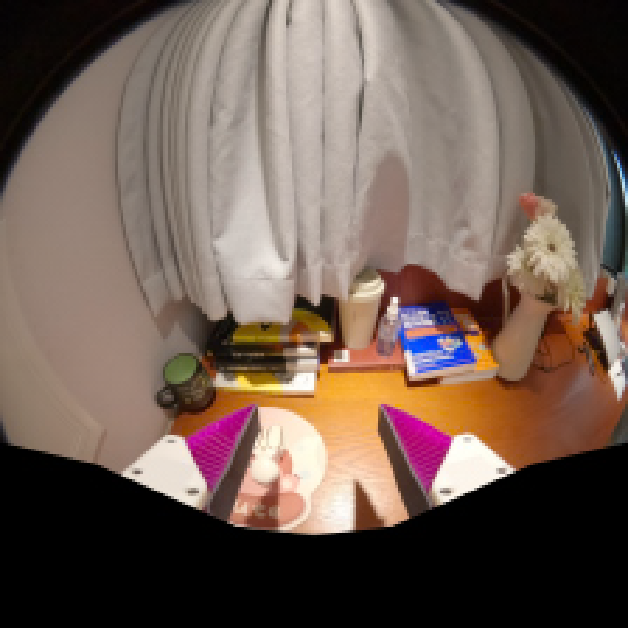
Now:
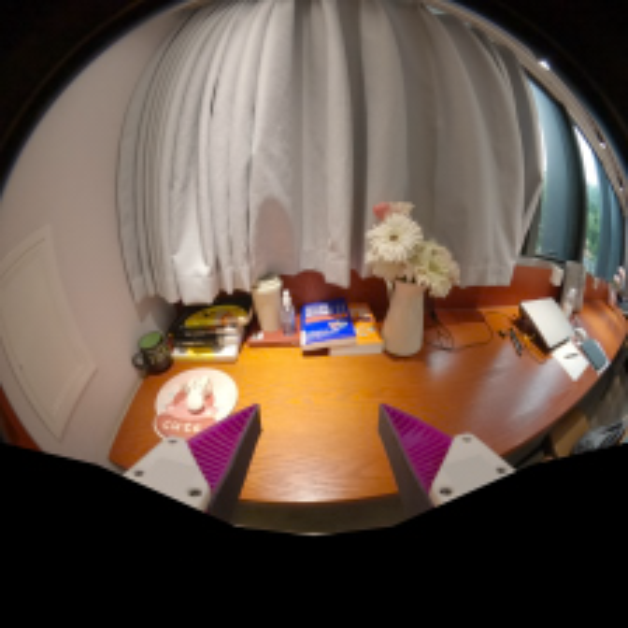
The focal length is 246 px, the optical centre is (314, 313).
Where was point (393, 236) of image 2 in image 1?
[551, 246]
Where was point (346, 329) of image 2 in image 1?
[462, 350]
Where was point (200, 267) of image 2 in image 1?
[270, 263]
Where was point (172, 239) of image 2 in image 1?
[214, 212]
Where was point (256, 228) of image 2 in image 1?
[368, 200]
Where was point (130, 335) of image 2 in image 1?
[150, 362]
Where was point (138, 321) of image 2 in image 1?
[160, 338]
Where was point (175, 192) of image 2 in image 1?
[219, 129]
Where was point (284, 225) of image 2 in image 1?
[401, 200]
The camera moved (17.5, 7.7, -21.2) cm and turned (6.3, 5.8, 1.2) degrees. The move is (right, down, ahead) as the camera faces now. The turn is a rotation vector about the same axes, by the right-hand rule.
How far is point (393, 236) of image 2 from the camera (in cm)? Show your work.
Match in image 1: (551, 246)
Lens distortion: too large to triangulate
Estimated depth ≈ 48.2 cm
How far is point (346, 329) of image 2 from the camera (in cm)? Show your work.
Match in image 1: (462, 350)
Lens distortion: too large to triangulate
Estimated depth ≈ 66.4 cm
